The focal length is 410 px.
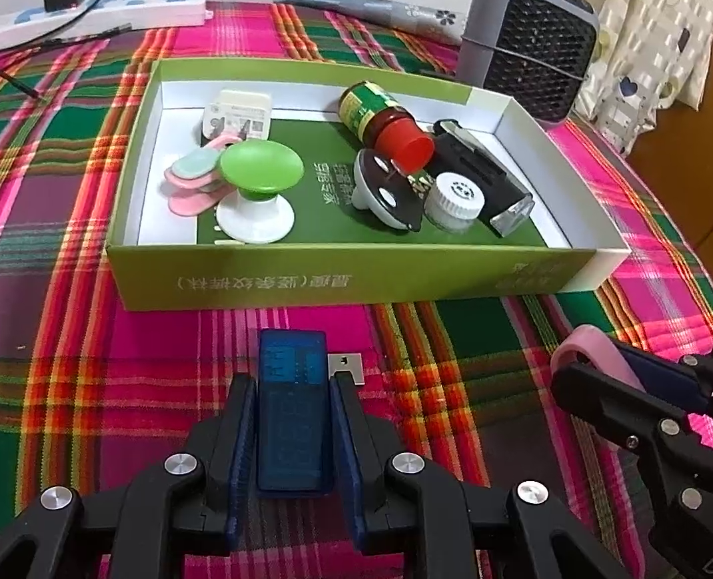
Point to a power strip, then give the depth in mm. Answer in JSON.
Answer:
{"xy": [92, 20], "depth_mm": 264}

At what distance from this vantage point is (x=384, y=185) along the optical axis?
0.575ft

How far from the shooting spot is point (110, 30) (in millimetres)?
272

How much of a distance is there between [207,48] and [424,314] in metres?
0.28

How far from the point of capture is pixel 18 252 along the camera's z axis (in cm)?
13.0

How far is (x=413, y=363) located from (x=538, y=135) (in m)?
0.19

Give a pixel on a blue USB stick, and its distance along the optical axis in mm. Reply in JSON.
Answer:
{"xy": [292, 413], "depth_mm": 110}

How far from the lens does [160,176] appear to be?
172 mm

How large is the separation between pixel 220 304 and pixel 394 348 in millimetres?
66

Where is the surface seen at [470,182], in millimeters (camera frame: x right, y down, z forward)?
(60, -54, 200)

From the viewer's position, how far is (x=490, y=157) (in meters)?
0.21

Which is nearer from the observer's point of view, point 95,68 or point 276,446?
point 276,446

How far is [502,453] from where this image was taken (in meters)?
0.14

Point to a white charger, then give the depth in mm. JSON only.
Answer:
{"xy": [236, 113], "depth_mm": 176}

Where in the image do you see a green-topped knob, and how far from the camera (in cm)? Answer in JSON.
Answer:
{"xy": [260, 173], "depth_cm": 14.6}

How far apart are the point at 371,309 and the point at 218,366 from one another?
0.06 metres

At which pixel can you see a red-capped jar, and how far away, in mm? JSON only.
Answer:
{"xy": [382, 122], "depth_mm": 199}

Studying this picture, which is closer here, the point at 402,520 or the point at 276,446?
the point at 402,520

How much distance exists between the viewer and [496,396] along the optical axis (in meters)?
0.15

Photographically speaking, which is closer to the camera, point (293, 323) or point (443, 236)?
point (293, 323)

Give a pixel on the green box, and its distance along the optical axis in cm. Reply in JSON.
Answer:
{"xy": [356, 281], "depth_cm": 14.6}

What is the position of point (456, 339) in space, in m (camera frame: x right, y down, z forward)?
(0.041, 0.020, 0.163)

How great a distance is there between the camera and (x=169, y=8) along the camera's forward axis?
0.945 feet
